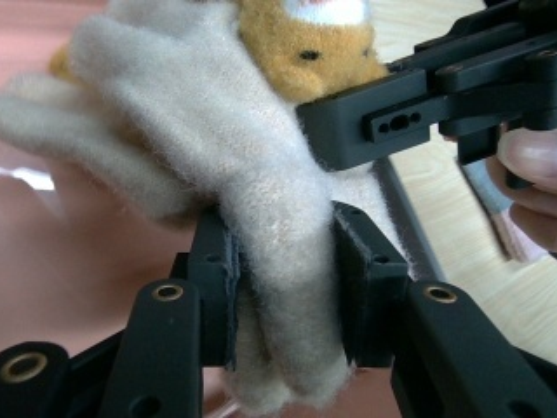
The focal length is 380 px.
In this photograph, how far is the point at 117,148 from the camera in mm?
97

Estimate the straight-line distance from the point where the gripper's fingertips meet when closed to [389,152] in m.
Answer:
0.046

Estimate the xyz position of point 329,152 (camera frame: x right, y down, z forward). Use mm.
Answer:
(16, -18, 125)

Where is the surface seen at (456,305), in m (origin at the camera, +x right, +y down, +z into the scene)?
(0.031, 0.017, 0.068)

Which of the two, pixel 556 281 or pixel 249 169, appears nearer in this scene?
pixel 249 169

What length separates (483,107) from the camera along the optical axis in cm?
11.7

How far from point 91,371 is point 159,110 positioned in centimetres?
7.6

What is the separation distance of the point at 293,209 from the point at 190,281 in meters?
0.028

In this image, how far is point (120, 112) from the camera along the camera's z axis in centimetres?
10.0

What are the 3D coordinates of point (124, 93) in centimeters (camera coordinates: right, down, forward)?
(-4.5, -3.4, 10.6)

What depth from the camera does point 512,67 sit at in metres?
0.117

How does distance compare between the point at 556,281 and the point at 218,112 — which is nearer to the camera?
the point at 218,112

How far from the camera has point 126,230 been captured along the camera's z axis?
18.5cm

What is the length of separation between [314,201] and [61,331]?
0.432 ft

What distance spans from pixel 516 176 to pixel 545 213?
0.042 m

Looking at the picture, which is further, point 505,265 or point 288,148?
point 505,265

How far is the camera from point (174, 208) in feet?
0.322

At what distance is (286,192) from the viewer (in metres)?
0.089

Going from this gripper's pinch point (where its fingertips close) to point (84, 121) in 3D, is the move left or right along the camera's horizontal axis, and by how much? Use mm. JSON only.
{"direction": "left", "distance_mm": 54}

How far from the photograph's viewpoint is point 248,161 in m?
0.104

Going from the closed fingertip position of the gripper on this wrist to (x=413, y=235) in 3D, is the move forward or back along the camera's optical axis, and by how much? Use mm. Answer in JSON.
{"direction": "forward", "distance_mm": 56}

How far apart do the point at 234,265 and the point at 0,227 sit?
13.2 cm

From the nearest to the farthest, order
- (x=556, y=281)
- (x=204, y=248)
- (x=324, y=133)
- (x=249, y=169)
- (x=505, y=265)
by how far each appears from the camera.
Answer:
1. (x=204, y=248)
2. (x=249, y=169)
3. (x=324, y=133)
4. (x=505, y=265)
5. (x=556, y=281)

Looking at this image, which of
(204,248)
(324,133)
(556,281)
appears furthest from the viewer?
(556,281)

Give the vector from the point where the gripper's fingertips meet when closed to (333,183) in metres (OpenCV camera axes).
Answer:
(0.018, -0.015, 0.017)

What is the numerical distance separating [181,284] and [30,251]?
0.127m

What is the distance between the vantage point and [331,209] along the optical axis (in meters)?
0.098
